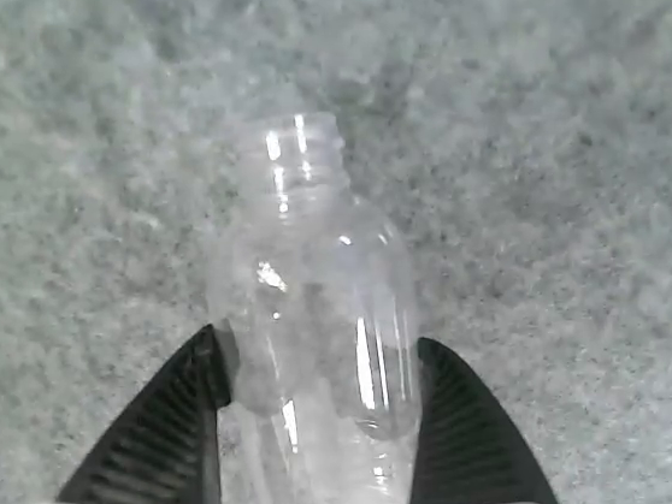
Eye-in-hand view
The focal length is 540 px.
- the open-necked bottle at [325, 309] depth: 5 in
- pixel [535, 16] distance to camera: 4 in
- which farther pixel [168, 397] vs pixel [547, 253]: Pixel [547, 253]
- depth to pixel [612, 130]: 5 in
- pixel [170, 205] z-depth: 5 in
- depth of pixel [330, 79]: 4 in
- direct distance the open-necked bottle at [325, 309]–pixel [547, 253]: 2 in
